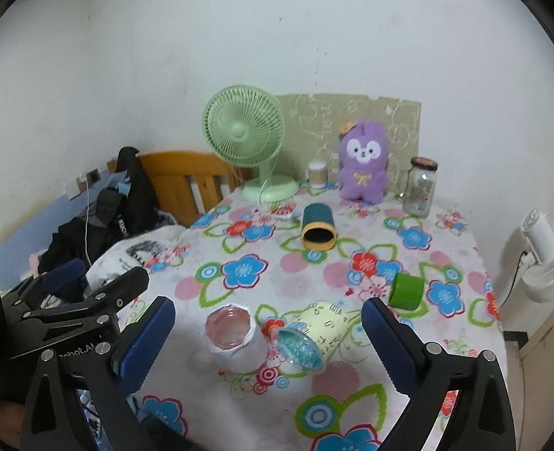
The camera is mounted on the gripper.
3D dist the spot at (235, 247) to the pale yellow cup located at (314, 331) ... 29.4 cm
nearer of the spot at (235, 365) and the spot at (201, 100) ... The spot at (235, 365)
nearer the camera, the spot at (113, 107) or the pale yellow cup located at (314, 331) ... The pale yellow cup located at (314, 331)
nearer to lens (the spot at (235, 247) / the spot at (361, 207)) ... The spot at (235, 247)
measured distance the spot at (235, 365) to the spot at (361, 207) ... 48.5 cm
